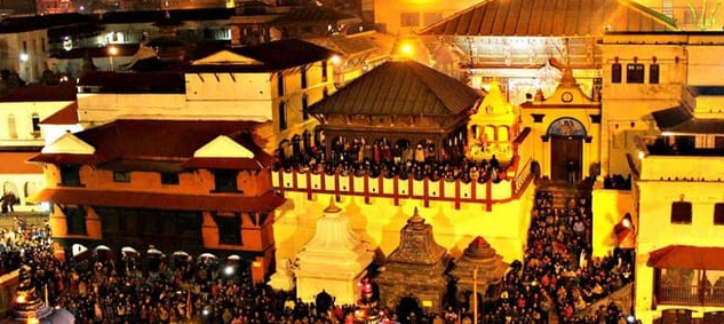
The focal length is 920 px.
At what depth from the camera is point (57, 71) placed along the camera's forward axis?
63646 mm

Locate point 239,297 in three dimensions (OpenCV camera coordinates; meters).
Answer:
(-3.74, 4.13, 28.40)

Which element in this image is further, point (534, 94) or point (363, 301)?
point (534, 94)

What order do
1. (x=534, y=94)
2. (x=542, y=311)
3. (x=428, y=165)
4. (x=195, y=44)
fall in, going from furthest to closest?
(x=195, y=44)
(x=534, y=94)
(x=428, y=165)
(x=542, y=311)

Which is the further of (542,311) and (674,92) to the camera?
(674,92)

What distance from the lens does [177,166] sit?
31529mm

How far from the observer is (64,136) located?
106 ft

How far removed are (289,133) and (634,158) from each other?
13.9 m

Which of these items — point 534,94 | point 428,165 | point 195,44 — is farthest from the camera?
point 195,44

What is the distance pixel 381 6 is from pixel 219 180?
3159cm

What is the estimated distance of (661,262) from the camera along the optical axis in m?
24.4

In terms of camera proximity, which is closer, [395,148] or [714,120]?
[714,120]

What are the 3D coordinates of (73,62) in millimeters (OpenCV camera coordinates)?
(-19832, -6854, 63425)

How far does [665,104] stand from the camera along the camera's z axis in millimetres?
31593

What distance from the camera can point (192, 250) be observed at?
31.3 m

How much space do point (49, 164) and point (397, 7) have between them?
3179 cm

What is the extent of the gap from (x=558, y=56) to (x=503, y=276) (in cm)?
1352

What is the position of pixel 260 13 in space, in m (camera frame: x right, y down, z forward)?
(-7.64, -11.16, 68.87)

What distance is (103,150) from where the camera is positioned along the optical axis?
32634 mm

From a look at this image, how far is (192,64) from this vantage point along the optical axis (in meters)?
35.6

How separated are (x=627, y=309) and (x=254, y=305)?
10.6 m

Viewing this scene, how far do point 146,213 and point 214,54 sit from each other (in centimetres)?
695

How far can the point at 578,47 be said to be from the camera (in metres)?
36.9
